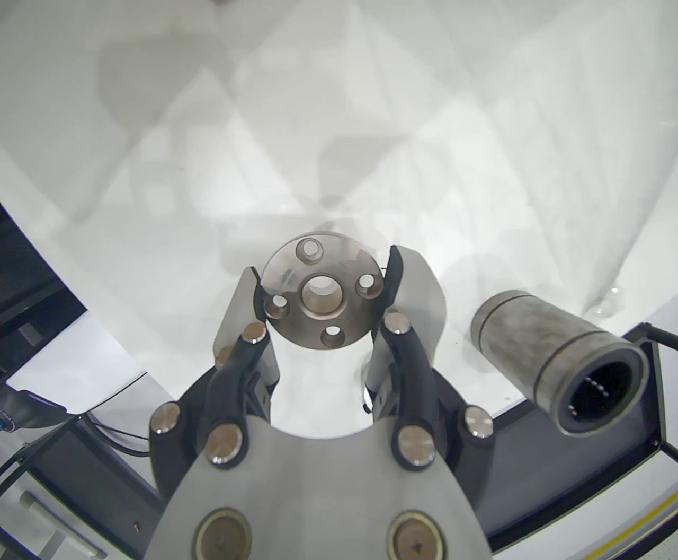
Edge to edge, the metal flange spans two inches.
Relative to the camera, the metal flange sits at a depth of four inches.
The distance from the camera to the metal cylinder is four inches.
